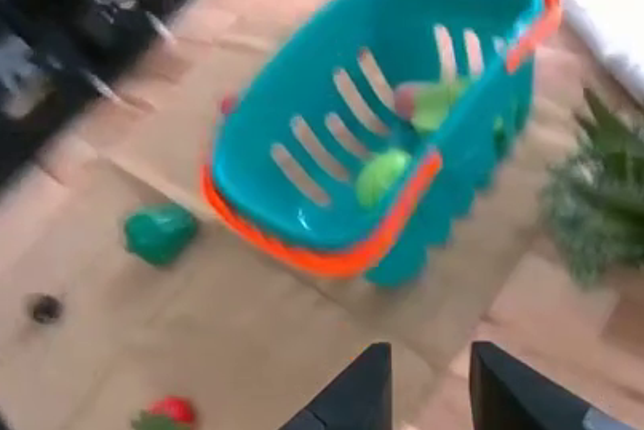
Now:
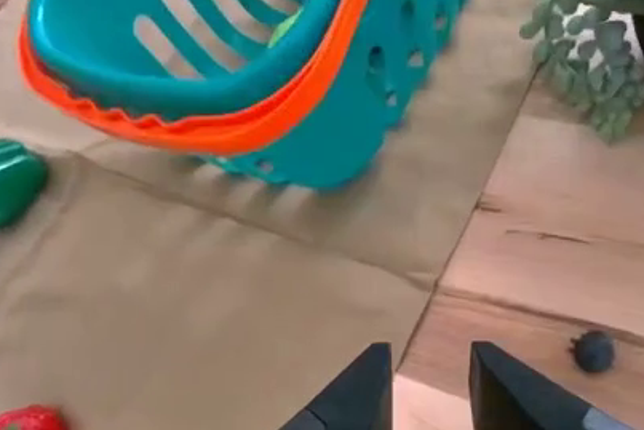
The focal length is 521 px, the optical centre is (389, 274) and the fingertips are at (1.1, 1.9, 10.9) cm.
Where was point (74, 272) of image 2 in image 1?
[208, 307]
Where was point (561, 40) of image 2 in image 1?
[563, 208]
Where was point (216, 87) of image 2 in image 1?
[319, 237]
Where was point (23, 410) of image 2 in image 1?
[166, 398]
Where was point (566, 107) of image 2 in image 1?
[559, 253]
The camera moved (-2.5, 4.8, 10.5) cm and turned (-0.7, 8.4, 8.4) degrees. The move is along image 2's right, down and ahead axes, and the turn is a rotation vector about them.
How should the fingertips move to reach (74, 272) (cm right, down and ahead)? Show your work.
In image 1: (208, 307)
Lens distortion: small
Without the rotation = (208, 307) rotated by (0.7, -8.4, -8.4) degrees = (125, 336)
Shift in y = 336 − 272 = 64 px
Pixels from centre = 336 − 274 = 62 px
Depth = (focal length × move down − pixels from centre × move ahead) / shift = (521 × 4.8 − 62 × 10.5) / 64 = (2500.8 − 651) / 64 = 1849.8 / 64 = 28.9 cm
Right of the camera ≈ -17.7 cm
Down from the camera ≈ -0.1 cm
From the fingertips = (right, down, depth) − fingertips = (-17.7, -0.1, 28.9) − (1.1, 1.9, 10.9) = (-18.8, -2.0, 18.0) cm
If I closed now, would that point be between the fingertips? no
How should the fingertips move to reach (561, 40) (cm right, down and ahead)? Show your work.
In image 1: (563, 208)
Lens distortion: small
Without the rotation = (563, 208) rotated by (0.7, -8.4, -8.4) degrees = (471, 186)
Shift in y = 186 − 40 = 146 px
Pixels from centre = 186 − 274 = -88 px
Depth = (focal length × move down − pixels from centre × move ahead) / shift = (521 × 4.8 − (-88) × 10.5) / 146 = (2500.8 − (-924)) / 146 = 3424.8 / 146 = 23.5 cm
Right of the camera = (x − centre x) × depth / focal length = (561 − 389) × 23.5 / 521 = 7.8 cm
Down from the camera = (y − centre y) × depth / focal length = (40 − 274) × 23.5 / 521 = -10.6 cm
From the fingertips = (right, down, depth) − fingertips = (7.8, -10.6, 23.5) − (1.1, 1.9, 10.9) = (6.7, -12.5, 12.6) cm
If I closed now, would that point be between the fingertips? no
